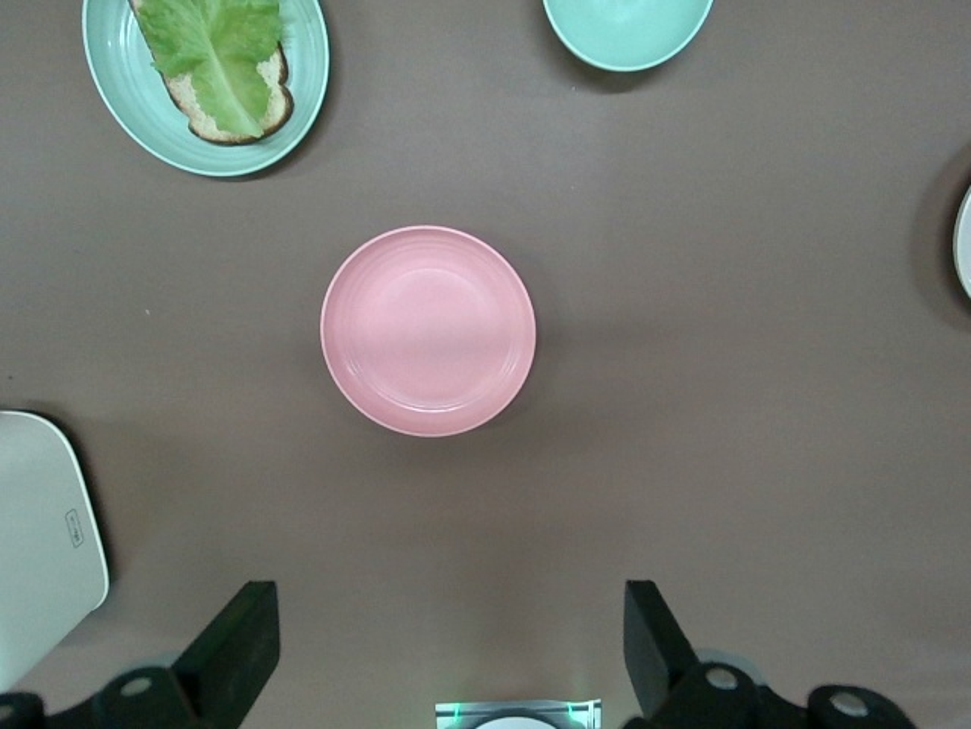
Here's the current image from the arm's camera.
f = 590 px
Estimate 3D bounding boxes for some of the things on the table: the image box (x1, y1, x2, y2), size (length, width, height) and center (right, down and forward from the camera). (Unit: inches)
1. pink plate: [320, 226, 536, 436]; [7.6, 7.5, 0.7]; [-2.1, -1.1, 21.9] in

